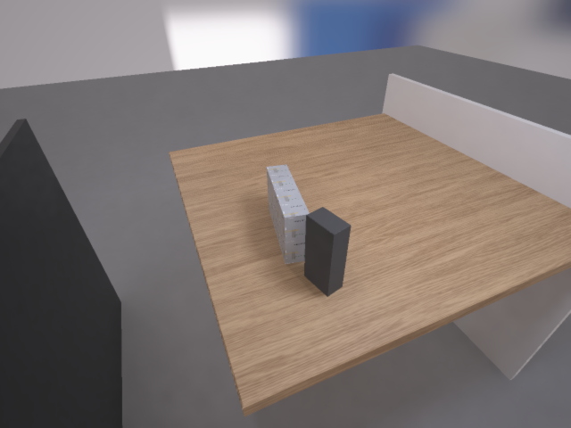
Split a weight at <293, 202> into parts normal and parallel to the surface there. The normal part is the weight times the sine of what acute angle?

90 deg.

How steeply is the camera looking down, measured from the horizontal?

37 deg.

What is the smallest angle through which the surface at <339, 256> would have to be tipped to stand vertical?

0 deg.

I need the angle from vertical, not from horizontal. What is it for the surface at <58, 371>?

0 deg.

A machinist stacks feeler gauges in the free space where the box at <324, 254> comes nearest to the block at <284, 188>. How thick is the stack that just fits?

2.6cm.

